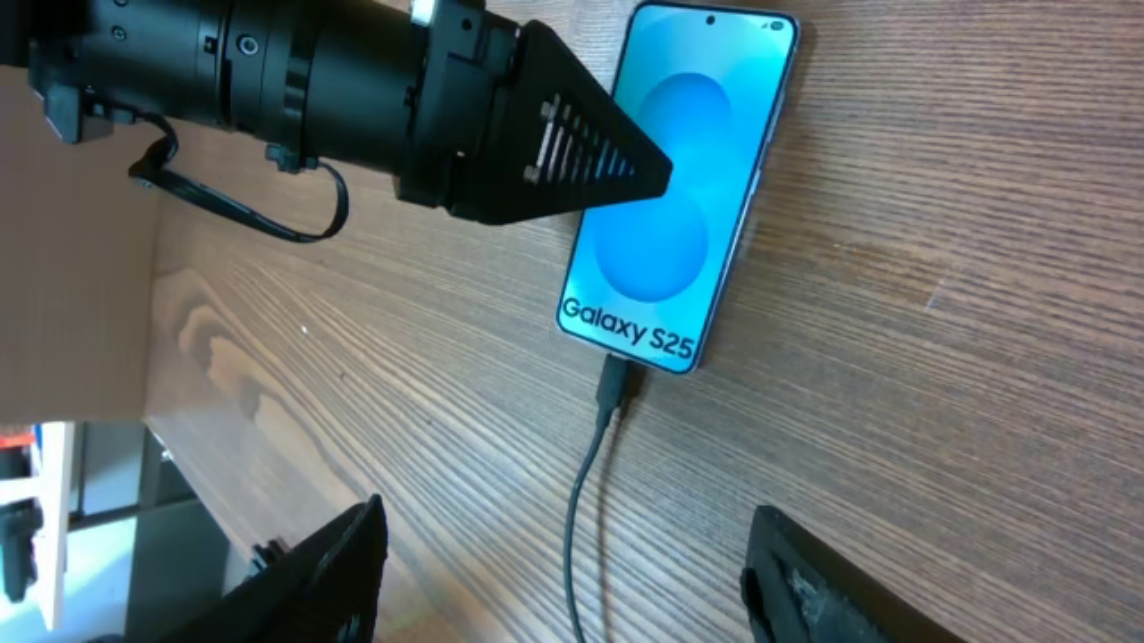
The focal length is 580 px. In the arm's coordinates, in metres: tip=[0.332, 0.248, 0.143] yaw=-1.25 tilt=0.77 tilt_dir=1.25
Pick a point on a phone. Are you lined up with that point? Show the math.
Phone: at (708, 56)
Where the gripper would land if lowered vertically: (822, 415)
Gap right in the picture ≈ -0.041 m
Gap up in the picture ≈ 0.141 m
Picture right, in the arm's axes = (cos(yaw), sin(yaw)) = (cos(-1.25), sin(-1.25)) = (0.315, -0.949)
Picture up, in the arm's axes = (-sin(yaw), cos(yaw)) = (0.949, 0.315)
Move = gap right * picture right + gap up * picture up = -0.041 * (0.315, -0.949) + 0.141 * (0.949, 0.315) = (0.121, 0.083) m
New position = tip + move = (0.332, 0.248) + (0.121, 0.083) = (0.453, 0.331) m
Length of the move = sqrt(0.121^2 + 0.083^2) = 0.147 m
Lined up (within 0.02 m)? 0.147 >= 0.02, so no
